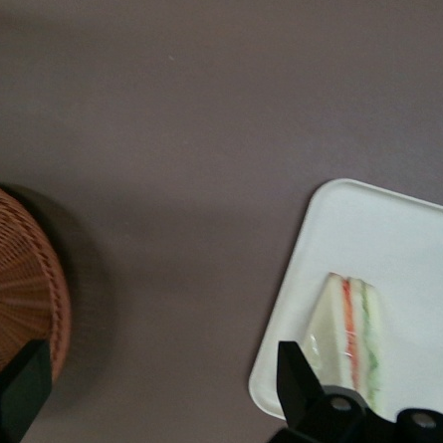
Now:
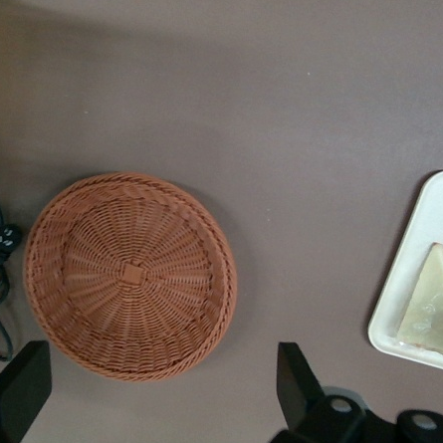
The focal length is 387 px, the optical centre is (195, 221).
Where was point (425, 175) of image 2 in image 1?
[316, 186]
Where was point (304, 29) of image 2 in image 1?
[165, 5]
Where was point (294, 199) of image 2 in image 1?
[157, 211]
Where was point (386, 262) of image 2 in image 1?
[272, 296]
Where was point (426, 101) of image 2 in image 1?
[314, 92]
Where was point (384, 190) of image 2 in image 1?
[266, 204]
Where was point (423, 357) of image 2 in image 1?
hidden
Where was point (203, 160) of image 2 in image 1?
[52, 161]
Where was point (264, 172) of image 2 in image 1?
[121, 177]
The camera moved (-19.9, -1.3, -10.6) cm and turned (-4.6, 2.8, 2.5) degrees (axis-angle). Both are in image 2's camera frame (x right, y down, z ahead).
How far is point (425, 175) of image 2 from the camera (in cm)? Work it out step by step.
Match in image 1: (316, 186)
Lens distortion: small
Without the rotation = (316, 186) rotated by (4.6, -2.8, -2.5) degrees = (294, 150)
Parallax in x = 294 - 425 = -131 px
Pixels from centre = 294 - 195 = 99 px
Depth = (focal length × move right - pixels from centre × move ahead) / parallax = (387 × (-19.9) - 99 × (-10.6)) / (-131) = (-7701.3 - (-1049.4)) / (-131) = -6651.9 / (-131) = 50.8 cm
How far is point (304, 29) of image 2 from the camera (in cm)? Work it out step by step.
Match in image 1: (165, 5)
Lens distortion: small
Without the rotation = (165, 5) rotated by (4.6, -2.8, -2.5) degrees = (133, -37)
Parallax in x = 133 - 304 = -171 px
Pixels from centre = 133 - 195 = -62 px
Depth = (focal length × move right - pixels from centre × move ahead) / parallax = (387 × (-19.9) - (-62) × (-10.6)) / (-171) = (-7701.3 - 657.2) / (-171) = -8358.5 / (-171) = 48.9 cm
